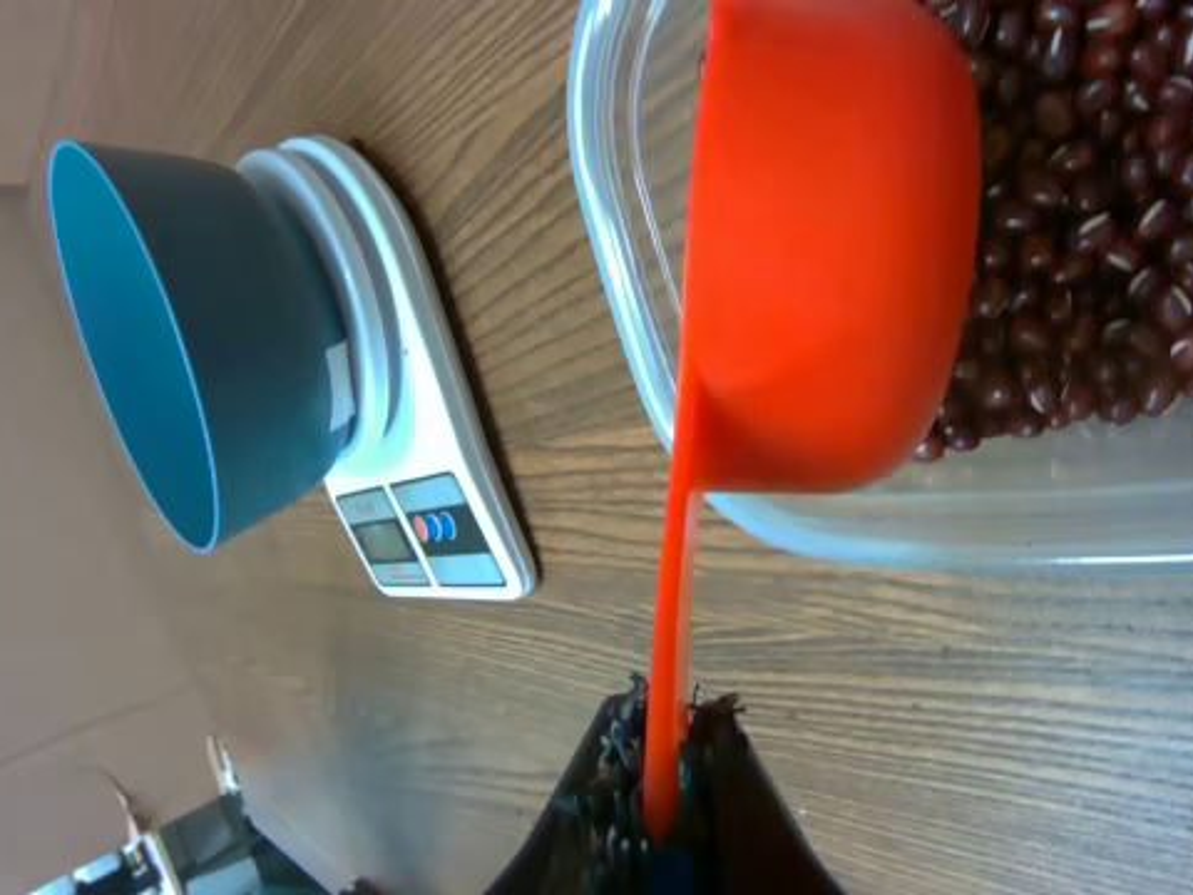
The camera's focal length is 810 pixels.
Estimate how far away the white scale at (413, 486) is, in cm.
35.6
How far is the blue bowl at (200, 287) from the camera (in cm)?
29.6
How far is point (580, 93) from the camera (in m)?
0.146
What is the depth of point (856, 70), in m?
0.093
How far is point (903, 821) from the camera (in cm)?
24.5
